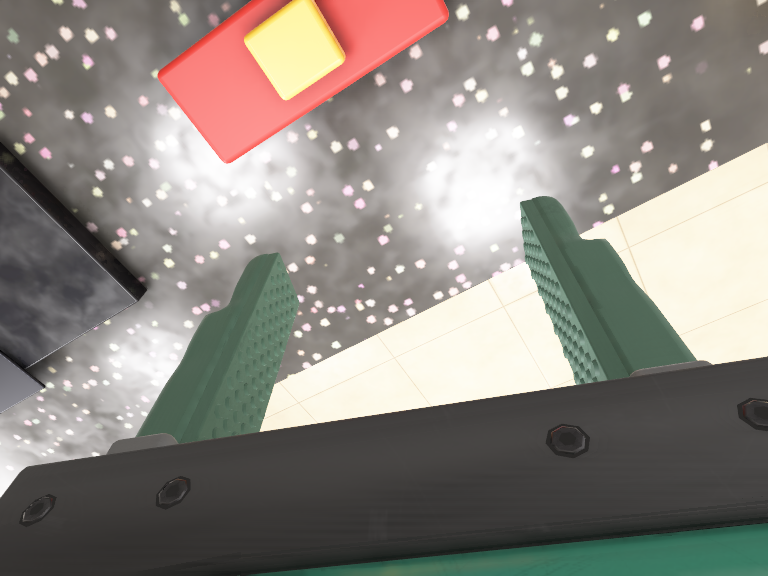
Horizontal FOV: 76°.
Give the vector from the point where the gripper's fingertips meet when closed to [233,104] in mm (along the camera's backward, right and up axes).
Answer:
(-192, -110, 118)

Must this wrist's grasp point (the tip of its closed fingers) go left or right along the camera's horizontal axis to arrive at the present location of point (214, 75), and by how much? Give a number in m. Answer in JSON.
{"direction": "left", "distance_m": 0.120}

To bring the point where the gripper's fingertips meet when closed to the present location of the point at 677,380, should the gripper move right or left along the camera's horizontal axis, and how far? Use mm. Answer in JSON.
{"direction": "right", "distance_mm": 30}

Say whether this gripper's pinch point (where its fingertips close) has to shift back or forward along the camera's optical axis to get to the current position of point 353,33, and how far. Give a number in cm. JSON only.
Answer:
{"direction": "forward", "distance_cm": 16.9}

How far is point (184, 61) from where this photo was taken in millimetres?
330

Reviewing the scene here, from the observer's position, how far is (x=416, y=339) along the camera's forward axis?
1625 millimetres

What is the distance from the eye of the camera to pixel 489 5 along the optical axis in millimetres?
352

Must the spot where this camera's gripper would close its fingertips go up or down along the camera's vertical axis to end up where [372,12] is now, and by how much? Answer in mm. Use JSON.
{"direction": "up", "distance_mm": 166}

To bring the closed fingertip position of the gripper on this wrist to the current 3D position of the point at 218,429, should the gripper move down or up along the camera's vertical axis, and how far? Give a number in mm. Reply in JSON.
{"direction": "down", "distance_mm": 38}

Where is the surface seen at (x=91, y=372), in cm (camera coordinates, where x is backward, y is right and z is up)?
(-53.0, -31.4, -9.1)

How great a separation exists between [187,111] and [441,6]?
0.610ft

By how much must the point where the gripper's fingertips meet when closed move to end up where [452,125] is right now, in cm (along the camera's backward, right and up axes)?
(-24.3, 4.9, 12.0)

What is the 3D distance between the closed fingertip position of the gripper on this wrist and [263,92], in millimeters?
242

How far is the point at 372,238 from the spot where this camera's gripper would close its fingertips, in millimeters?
297

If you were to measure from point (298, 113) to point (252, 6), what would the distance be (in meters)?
0.07

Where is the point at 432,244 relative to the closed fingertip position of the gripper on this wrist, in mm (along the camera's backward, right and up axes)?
(-298, 39, 30)

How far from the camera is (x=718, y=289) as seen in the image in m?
1.52

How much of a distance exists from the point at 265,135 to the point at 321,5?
93 millimetres

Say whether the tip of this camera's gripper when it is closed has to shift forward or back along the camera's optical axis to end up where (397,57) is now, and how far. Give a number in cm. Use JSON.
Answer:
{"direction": "forward", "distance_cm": 21.8}

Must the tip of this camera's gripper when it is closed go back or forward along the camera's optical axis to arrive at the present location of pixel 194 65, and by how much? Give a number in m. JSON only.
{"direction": "forward", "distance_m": 0.179}
